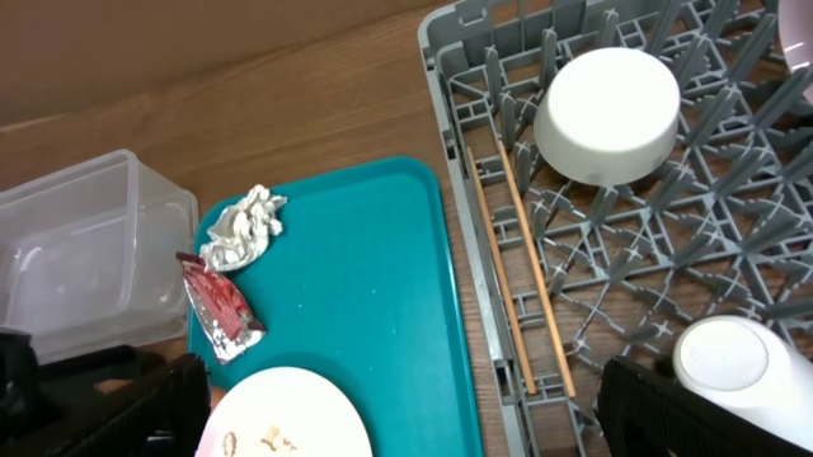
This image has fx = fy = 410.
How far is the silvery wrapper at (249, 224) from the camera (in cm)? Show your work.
True span: about 10.7 cm
Edge pixels: (210, 269), (274, 196)
Span in the image = sqrt((274 - 210)^2 + (269 - 196)^2) = 97 px
Depth = focal length * true span / span in the image = 410 * 10.7 / 97 = 45.2 cm
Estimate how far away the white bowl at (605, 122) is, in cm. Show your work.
True span: about 11.2 cm
Edge pixels: (598, 184), (615, 49)
Span in the image = sqrt((615 - 598)^2 + (184 - 49)^2) = 136 px
Depth = focal length * true span / span in the image = 410 * 11.2 / 136 = 33.8 cm
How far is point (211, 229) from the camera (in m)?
0.469
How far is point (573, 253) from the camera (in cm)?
37.0
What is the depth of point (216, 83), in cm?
60.4
